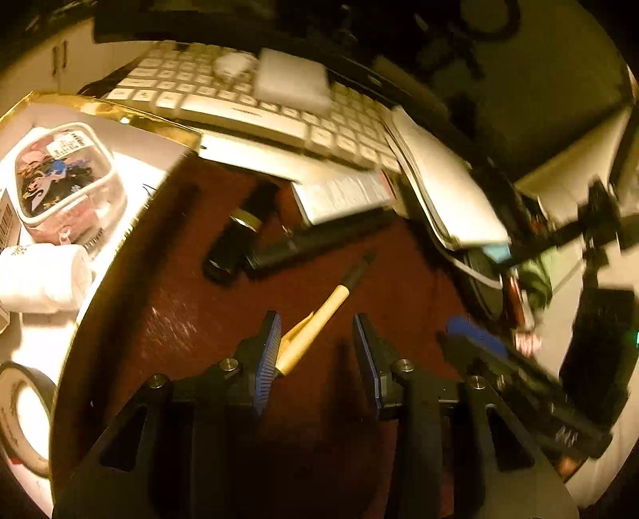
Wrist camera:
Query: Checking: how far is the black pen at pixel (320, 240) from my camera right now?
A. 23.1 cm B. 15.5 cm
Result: B.
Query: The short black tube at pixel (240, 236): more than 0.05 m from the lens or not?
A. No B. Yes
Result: B.
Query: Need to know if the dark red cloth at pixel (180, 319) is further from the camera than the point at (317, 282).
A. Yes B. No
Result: B.
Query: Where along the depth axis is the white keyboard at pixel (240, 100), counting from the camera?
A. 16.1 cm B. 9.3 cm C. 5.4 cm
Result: A.
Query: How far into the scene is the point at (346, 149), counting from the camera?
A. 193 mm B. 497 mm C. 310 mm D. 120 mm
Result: A.
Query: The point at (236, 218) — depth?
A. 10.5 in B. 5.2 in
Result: B.
